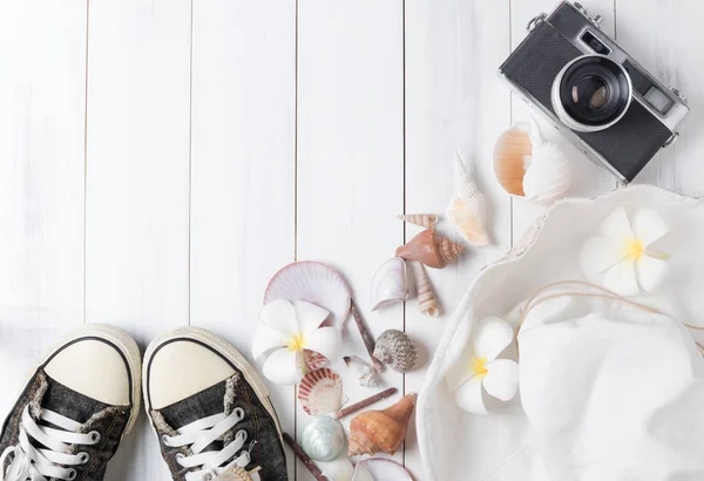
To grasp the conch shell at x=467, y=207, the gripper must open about 2.9 centimeters.
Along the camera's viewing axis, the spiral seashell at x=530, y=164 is 71.1 centimeters out.
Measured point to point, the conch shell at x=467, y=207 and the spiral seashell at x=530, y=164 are 5.8 centimeters apart.
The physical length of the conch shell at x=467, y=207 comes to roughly 7.6 centimeters.
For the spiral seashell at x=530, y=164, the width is 5.1 centimeters.
